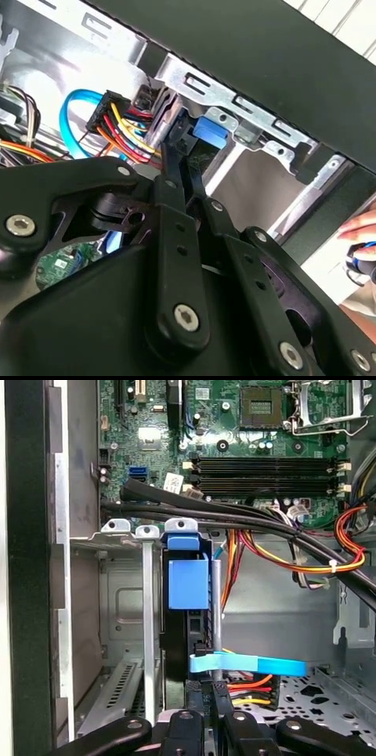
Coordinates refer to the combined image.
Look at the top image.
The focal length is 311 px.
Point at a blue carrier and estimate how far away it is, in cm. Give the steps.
Pixel: (210, 129)
Endpoints: (195, 124), (225, 140)
Size in the image = √((225 - 195)² + (140 - 124)²) = 34 px
True size ≈ 1.6 cm
Depth = focal length · true size / size in the image = 311 · 1.6 / 34 = 14.6 cm
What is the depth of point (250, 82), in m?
0.128
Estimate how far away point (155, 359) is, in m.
0.060
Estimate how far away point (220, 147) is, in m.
0.154
